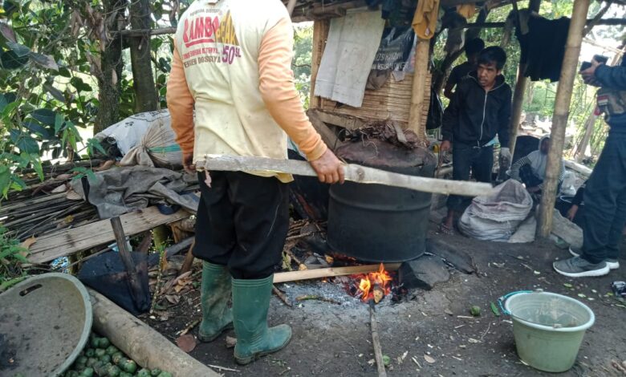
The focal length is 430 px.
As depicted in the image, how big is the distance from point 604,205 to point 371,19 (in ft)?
11.7

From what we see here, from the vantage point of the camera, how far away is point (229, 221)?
2691 millimetres

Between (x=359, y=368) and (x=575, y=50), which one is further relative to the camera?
(x=575, y=50)

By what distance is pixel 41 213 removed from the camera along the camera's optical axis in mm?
4238

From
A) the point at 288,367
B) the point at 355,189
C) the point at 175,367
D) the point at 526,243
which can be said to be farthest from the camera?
the point at 526,243

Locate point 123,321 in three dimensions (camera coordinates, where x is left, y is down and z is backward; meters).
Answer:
(1.26, 0.89, -2.88)

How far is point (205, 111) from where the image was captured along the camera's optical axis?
253 cm

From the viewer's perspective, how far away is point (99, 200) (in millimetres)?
4449

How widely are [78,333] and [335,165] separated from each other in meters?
2.07

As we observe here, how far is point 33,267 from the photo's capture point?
3.64 metres

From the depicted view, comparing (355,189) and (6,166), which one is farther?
(355,189)

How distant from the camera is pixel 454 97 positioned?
5.62 metres

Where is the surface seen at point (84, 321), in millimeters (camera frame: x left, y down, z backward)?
(1528, 889, -2885)

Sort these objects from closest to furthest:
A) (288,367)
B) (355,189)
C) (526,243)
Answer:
1. (288,367)
2. (355,189)
3. (526,243)

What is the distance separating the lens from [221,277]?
3014mm

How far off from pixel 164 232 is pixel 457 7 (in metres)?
4.63

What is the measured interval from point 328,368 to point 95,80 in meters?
5.34

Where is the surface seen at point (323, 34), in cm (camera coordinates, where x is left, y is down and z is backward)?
(-17, -240, -673)

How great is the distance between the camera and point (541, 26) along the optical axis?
5746mm

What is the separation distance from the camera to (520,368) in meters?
3.04

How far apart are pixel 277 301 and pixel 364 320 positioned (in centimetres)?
76

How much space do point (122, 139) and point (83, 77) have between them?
794 cm

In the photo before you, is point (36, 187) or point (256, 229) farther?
point (36, 187)
